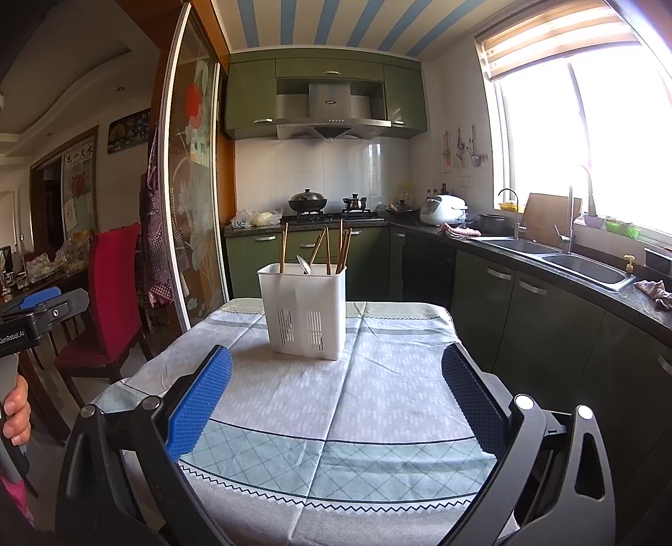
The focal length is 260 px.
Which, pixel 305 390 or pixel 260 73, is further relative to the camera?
pixel 260 73

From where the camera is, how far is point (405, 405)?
31.9cm

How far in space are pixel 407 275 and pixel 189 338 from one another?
1.472 meters

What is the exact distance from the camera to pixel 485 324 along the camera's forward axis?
37.81 inches

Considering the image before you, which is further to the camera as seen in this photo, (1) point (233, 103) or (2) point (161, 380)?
(1) point (233, 103)

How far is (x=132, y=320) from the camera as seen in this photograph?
1045mm

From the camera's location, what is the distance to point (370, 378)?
1.257 ft

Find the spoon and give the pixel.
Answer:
(303, 265)

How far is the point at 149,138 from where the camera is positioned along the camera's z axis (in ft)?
3.462

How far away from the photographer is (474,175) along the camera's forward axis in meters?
1.597

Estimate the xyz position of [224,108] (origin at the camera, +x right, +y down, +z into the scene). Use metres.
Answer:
(-0.894, -1.384, 1.649)

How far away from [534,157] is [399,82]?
1.352 metres

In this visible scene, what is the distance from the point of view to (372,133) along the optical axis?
205.3 cm

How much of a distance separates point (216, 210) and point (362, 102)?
5.673 feet

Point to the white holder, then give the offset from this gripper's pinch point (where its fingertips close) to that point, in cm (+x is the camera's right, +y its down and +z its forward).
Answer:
(303, 311), offset (-5.0, 1.9, 28.7)

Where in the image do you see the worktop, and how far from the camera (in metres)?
(378, 399), 0.336 metres

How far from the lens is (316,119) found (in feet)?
5.718

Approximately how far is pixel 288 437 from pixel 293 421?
0.028 m

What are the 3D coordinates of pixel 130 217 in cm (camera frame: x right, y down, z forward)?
(-214.3, -63.2, 205.2)

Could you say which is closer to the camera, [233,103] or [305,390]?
[305,390]
